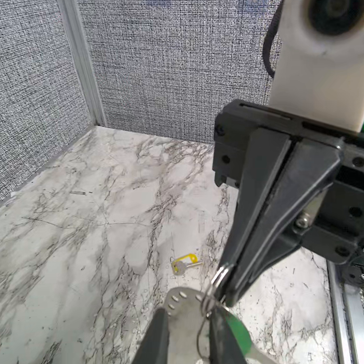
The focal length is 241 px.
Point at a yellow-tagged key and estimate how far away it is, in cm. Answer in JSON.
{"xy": [186, 262], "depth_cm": 44.6}
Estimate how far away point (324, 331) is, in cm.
35.8
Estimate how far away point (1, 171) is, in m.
0.595
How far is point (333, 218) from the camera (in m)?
0.146
